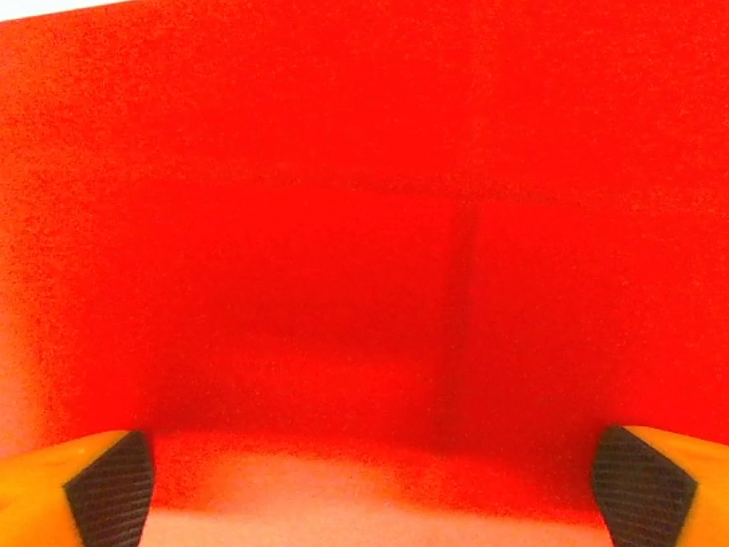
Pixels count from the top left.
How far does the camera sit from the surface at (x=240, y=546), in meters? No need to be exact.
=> It's 0.10 m away.
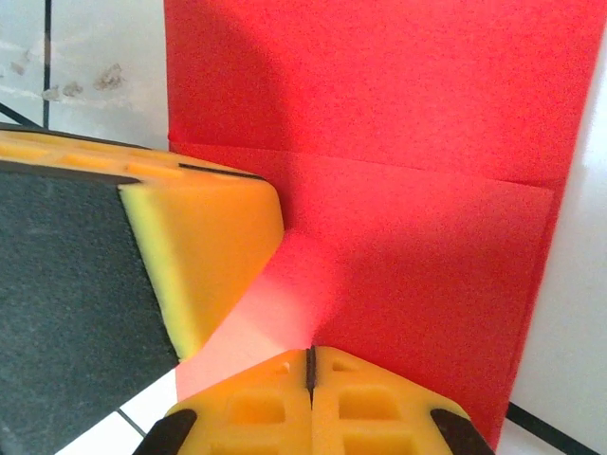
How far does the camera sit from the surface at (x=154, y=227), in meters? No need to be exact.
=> It's 0.06 m away.
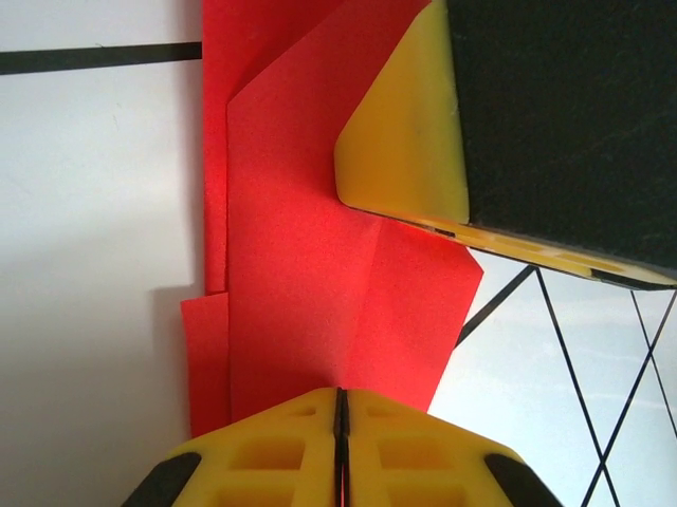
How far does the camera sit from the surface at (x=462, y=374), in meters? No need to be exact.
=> It's 0.14 m away.
